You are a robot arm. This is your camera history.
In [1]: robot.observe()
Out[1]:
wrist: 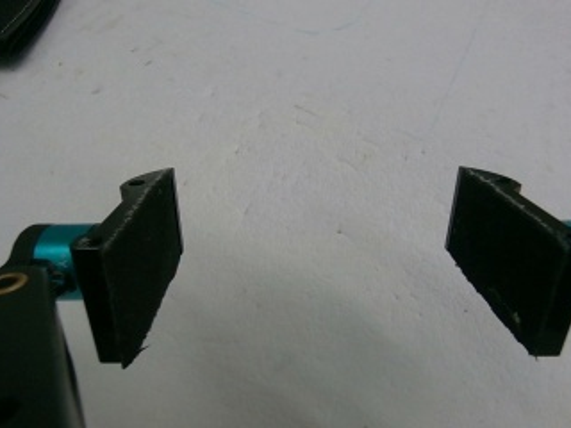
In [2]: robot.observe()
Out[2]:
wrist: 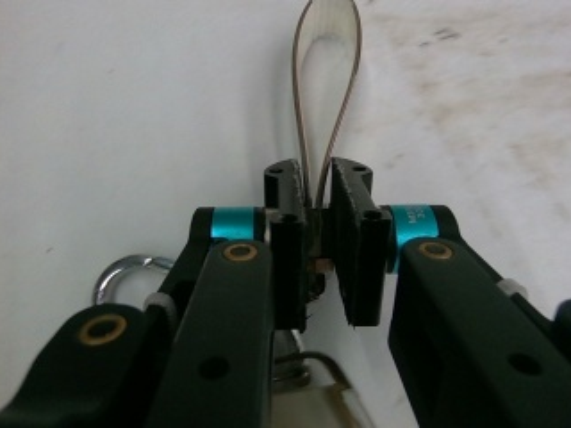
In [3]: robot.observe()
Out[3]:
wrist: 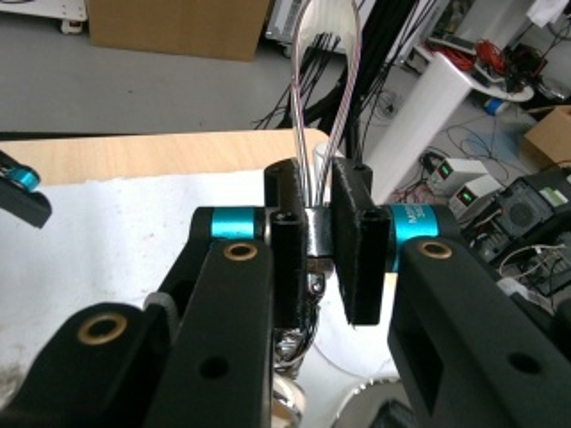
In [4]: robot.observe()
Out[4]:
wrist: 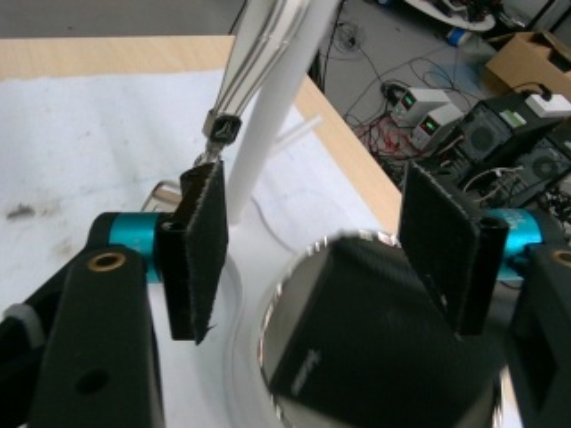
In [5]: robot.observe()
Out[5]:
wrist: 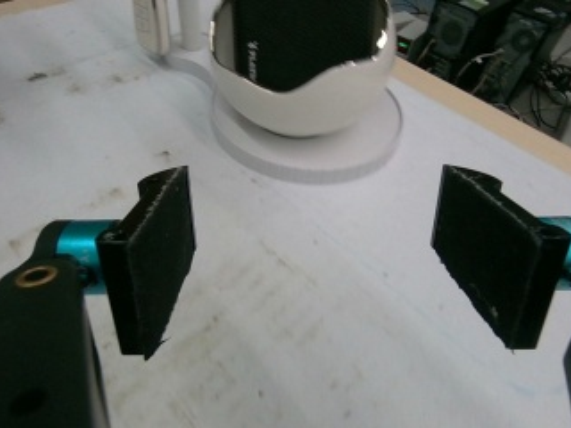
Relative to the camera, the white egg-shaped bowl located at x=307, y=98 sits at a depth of 24.9 cm.
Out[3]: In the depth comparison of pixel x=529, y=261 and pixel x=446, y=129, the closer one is pixel x=529, y=261.
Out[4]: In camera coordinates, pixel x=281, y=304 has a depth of 20.3 cm.
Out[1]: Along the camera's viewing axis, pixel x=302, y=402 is 11.5 cm out.
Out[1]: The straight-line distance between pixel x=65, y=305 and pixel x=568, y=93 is 26.2 cm.
